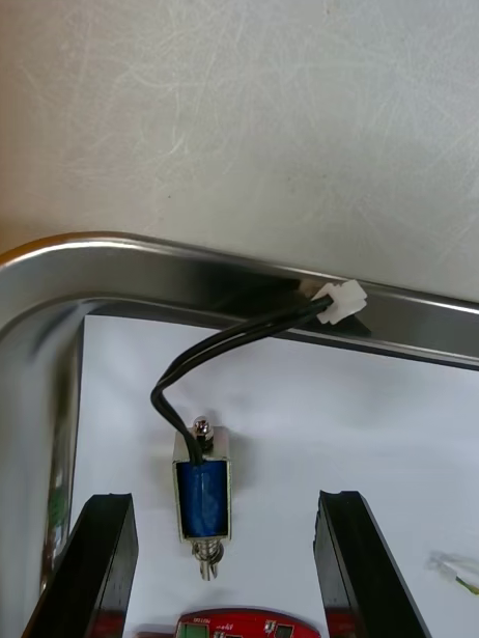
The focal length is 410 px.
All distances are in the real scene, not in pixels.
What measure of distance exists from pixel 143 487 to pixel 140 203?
0.274 ft

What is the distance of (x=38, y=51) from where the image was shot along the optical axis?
0.272ft

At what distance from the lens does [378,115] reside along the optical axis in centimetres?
9.4

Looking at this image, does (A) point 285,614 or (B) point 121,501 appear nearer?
(B) point 121,501

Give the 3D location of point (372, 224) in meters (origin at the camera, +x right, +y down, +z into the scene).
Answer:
(0.033, -0.024, 0.103)

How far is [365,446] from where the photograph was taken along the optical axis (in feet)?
0.412

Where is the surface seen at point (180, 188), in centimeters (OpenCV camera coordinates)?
(-1.4, -3.1, 9.5)

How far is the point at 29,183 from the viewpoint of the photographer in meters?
0.092

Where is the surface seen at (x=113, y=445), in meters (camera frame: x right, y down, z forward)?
(-0.036, 0.037, 0.117)

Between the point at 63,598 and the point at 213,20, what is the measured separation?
0.117 m

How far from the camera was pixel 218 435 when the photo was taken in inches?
4.53

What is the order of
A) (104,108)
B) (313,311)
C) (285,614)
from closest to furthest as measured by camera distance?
(313,311) < (104,108) < (285,614)

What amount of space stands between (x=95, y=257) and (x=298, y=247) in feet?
0.173

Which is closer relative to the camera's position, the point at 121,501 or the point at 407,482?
the point at 121,501

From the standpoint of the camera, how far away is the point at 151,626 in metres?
0.146

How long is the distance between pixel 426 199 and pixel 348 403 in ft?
0.193

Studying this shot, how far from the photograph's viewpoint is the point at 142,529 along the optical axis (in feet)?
0.425

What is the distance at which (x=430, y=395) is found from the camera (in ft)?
0.397

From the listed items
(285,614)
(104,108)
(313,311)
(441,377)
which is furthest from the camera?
(285,614)

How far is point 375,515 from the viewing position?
13.6 cm

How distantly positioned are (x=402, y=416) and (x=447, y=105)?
0.084 metres

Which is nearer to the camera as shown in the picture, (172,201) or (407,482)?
(172,201)

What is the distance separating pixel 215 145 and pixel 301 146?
0.020m
